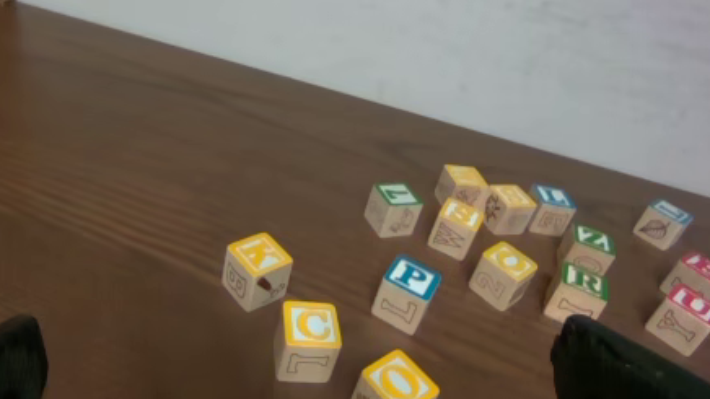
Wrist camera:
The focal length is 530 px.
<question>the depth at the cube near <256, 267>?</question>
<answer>31.0 cm</answer>
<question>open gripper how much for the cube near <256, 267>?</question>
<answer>4.4 cm</answer>
